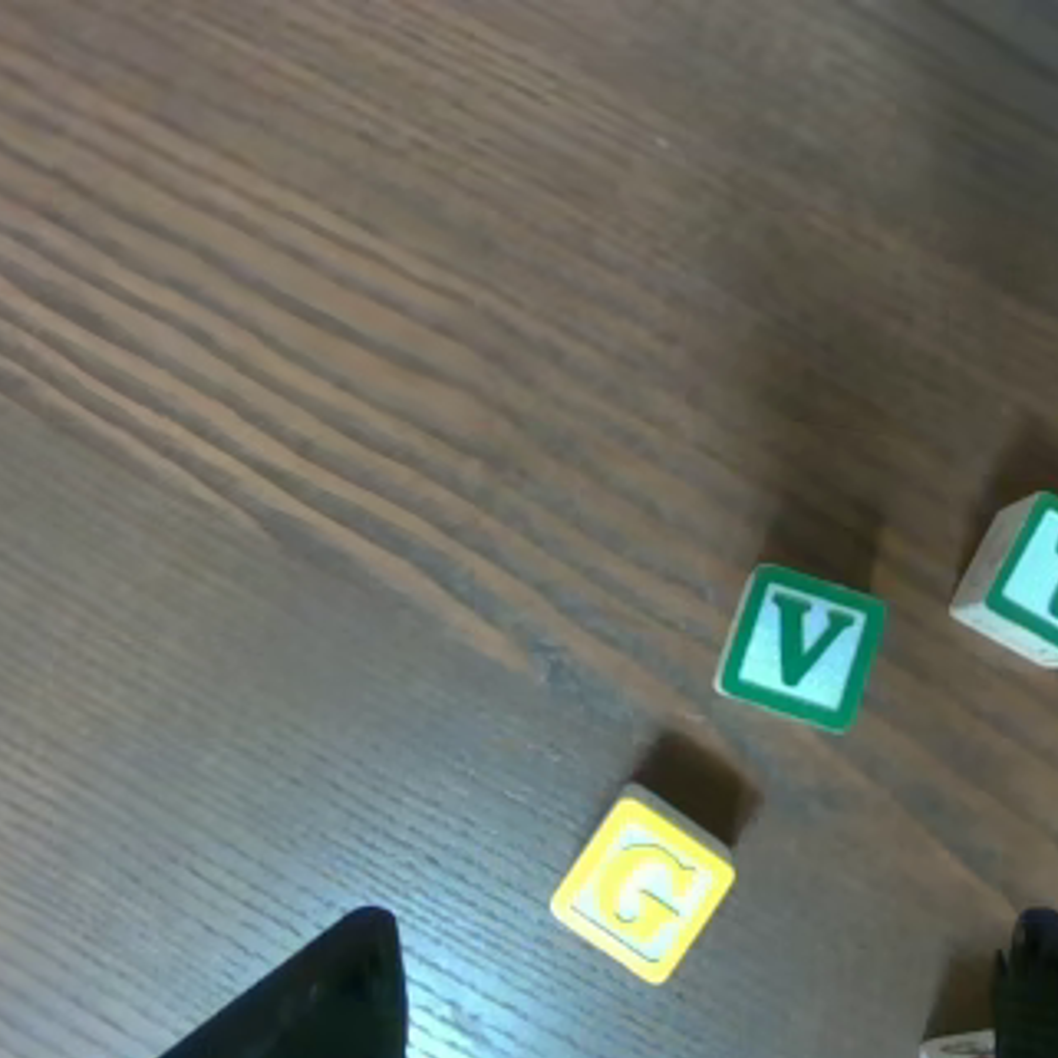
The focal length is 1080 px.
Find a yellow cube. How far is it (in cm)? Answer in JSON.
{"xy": [654, 875], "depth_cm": 22.8}
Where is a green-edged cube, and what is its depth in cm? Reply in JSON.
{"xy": [805, 627], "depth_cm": 23.3}
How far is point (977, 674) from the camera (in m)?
0.263
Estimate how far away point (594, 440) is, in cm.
26.6
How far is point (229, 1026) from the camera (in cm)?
7.1
